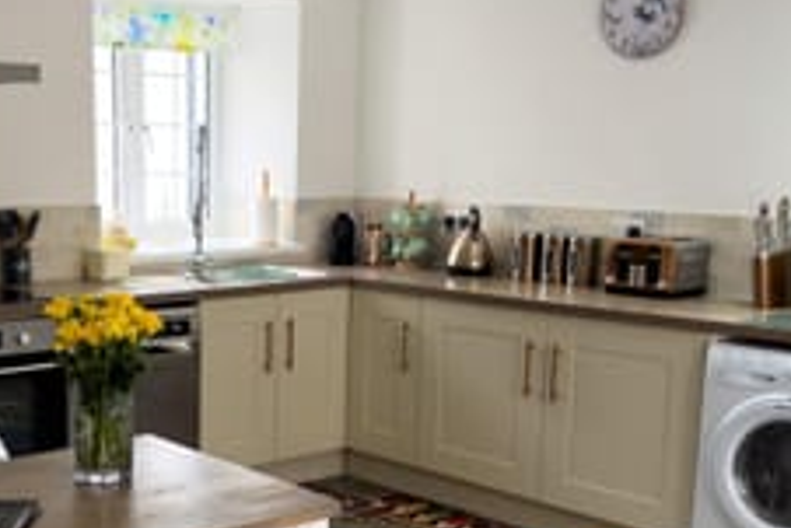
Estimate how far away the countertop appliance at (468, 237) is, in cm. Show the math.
Endpoints: (472, 206), (471, 277)
Actual size ≈ 30.0 cm
Size in pixels = √((472 − 471)² + (277 − 206)²) = 71 px
Focal length ≈ 1180 px
Distance from the camera = focal length × actual size / size in pixels = 1180 × 30.0 / 71 = 498.6 cm
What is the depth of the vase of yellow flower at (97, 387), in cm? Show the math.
Endpoints: (85, 293), (120, 484)
Actual size ≈ 36.4 cm
Size in pixels = √((120 − 85)² + (484 − 293)²) = 194 px
Distance from the camera = focal length × actual size / size in pixels = 1180 × 36.4 / 194 = 221.4 cm
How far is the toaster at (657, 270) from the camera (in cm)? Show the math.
Endpoints: (603, 262), (710, 268)
Actual size ≈ 38.5 cm
Size in pixels = √((710 − 603)² + (268 − 262)²) = 107 px
Distance from the camera = focal length × actual size / size in pixels = 1180 × 38.5 / 107 = 424.6 cm
